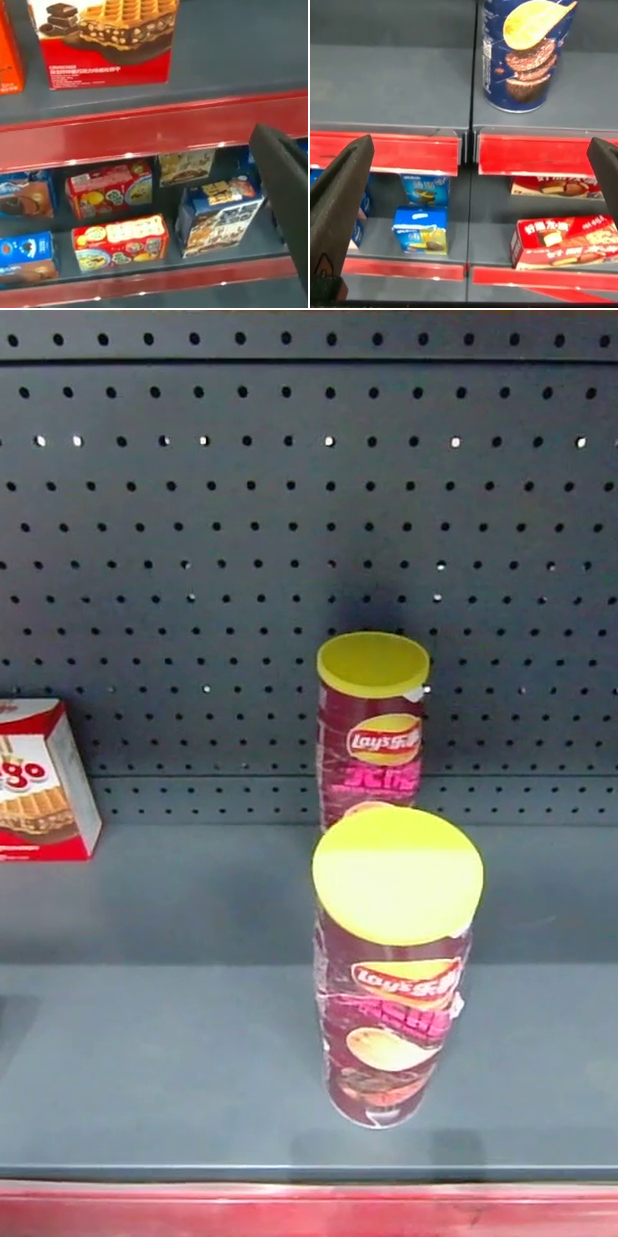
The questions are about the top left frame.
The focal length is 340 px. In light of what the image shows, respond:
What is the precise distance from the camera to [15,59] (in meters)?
0.24

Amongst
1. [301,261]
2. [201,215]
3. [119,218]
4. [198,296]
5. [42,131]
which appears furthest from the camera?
[198,296]

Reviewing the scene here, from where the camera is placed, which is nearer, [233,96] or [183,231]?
[233,96]

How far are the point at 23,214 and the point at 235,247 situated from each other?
0.39 metres

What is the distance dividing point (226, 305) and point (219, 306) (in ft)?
0.06

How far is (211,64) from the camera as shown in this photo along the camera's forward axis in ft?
0.98

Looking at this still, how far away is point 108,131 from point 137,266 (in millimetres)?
380

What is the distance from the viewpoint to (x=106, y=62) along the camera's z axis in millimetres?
254

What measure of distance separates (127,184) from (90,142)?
336 mm

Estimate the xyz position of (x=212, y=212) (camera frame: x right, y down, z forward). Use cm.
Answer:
(8.0, 8.3, 50.4)

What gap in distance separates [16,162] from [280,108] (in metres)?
0.21

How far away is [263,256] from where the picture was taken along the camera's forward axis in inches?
24.70

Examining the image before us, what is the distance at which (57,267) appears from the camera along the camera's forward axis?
1.790 feet

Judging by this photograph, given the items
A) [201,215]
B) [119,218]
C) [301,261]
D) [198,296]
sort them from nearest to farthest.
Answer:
[301,261] → [201,215] → [119,218] → [198,296]

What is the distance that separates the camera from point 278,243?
0.64 m

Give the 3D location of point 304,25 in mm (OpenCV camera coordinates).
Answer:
(136, -119, 343)

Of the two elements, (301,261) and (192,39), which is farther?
(192,39)

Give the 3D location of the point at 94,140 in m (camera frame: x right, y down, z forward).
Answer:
(-0.047, -0.011, 0.266)

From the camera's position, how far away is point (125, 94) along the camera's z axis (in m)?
0.27

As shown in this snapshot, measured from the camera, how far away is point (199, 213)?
499 mm

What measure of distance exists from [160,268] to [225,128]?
1.222 ft

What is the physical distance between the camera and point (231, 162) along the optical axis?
2.343 ft

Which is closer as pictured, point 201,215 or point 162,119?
point 162,119
